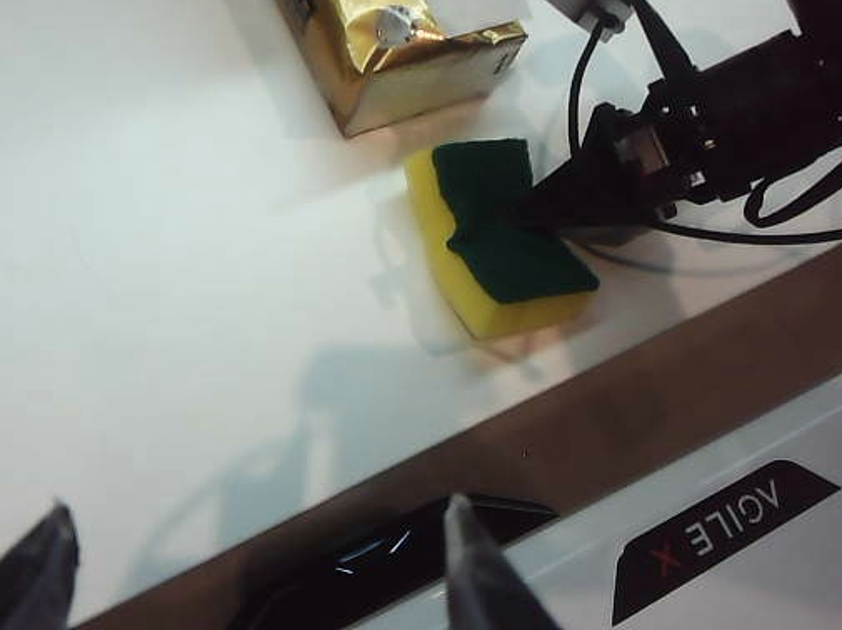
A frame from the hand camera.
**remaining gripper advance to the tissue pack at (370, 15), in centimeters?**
31.9 cm.

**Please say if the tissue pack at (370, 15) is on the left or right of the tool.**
Right.

